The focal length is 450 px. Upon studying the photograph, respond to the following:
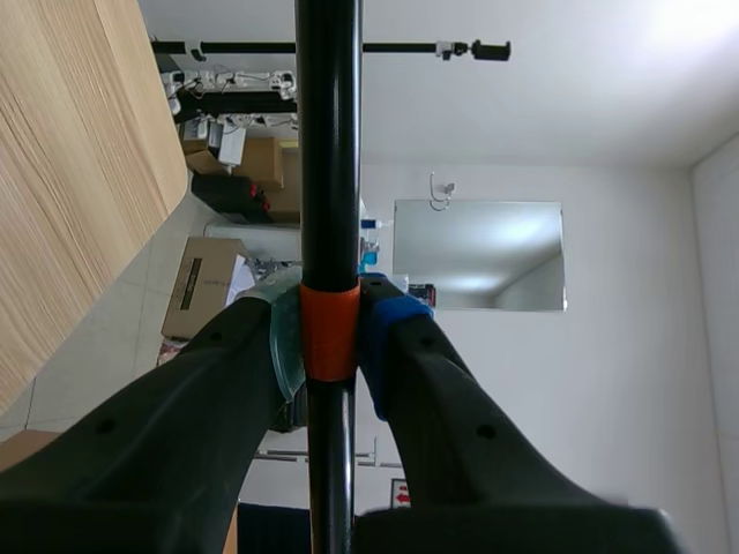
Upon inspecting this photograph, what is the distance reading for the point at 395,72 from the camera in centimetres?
165.4

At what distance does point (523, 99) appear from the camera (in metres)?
1.755

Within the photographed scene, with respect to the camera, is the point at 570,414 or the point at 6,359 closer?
the point at 6,359

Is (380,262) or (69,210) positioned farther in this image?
(380,262)

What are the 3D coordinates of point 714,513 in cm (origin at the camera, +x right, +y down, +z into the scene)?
(144.3, 102.1, 190.7)

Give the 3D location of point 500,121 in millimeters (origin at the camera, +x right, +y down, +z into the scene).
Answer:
(524, -647, 1907)

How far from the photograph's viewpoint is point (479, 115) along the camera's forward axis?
1882mm

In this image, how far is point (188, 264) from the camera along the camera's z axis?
1.819 meters

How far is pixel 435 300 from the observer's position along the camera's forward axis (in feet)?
7.411

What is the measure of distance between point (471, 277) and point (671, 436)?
1127mm

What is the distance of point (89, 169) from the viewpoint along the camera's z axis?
39.5cm

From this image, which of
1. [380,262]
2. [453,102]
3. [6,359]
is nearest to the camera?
[6,359]

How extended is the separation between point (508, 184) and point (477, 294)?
58.1 cm

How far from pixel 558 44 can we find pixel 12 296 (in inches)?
63.60

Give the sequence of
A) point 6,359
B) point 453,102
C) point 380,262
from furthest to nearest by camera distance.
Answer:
point 380,262 → point 453,102 → point 6,359

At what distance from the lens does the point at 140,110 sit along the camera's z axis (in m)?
0.466

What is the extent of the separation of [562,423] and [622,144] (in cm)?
128.0

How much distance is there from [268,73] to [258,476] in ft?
5.003

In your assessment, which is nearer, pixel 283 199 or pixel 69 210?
pixel 69 210

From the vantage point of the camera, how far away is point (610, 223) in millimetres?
2170

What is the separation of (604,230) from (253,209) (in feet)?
5.484

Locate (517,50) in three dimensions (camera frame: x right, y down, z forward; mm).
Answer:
(471, -750, 1496)

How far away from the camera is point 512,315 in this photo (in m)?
2.166
